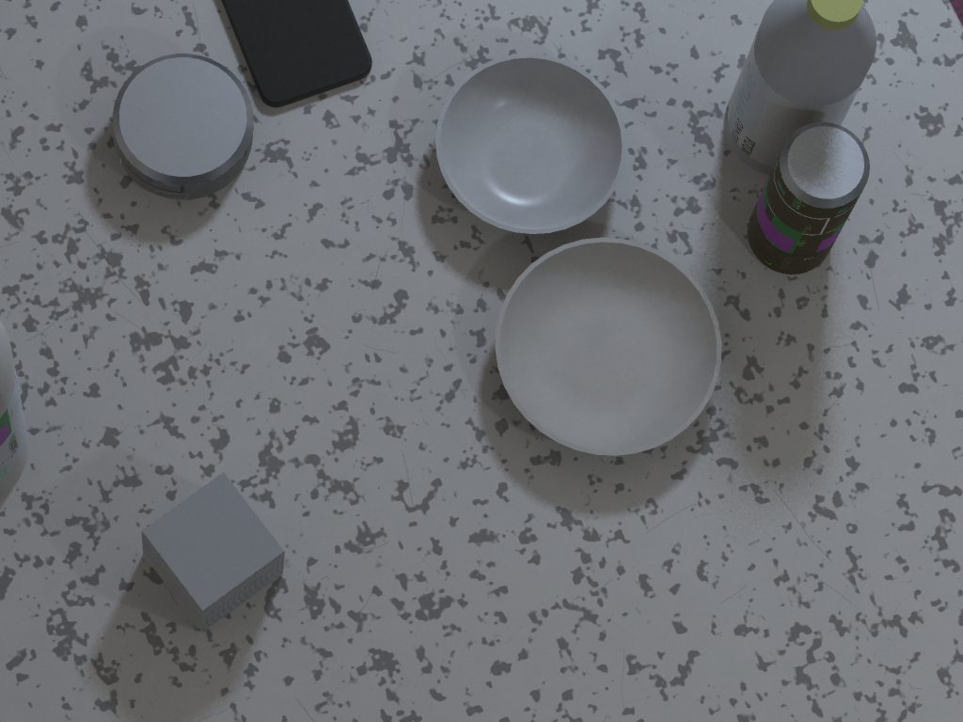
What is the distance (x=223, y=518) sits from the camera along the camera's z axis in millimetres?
2008

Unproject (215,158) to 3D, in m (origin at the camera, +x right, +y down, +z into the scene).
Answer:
(-0.160, -0.122, 2.095)

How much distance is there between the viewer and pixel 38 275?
210.2cm

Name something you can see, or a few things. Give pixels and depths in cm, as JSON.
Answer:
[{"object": "can", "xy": [182, 126], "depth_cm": 209.9}, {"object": "bowl", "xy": [530, 143], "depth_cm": 214.6}]

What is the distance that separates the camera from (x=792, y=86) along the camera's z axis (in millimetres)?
2020

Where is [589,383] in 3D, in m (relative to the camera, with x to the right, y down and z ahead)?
(0.065, 0.013, 2.105)

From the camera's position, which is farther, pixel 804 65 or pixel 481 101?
pixel 481 101

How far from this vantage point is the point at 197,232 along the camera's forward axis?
83.37 inches

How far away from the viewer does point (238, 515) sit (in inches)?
79.09

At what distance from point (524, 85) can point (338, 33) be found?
0.12 meters

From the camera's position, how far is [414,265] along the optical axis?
2.12 metres

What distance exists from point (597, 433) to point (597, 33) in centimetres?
26.3

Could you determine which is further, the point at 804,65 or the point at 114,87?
the point at 114,87

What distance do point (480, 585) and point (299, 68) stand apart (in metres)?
0.34

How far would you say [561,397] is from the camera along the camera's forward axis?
2.10 m

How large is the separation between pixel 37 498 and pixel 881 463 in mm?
509

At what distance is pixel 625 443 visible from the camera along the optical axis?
2.08 metres

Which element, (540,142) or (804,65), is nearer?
(804,65)
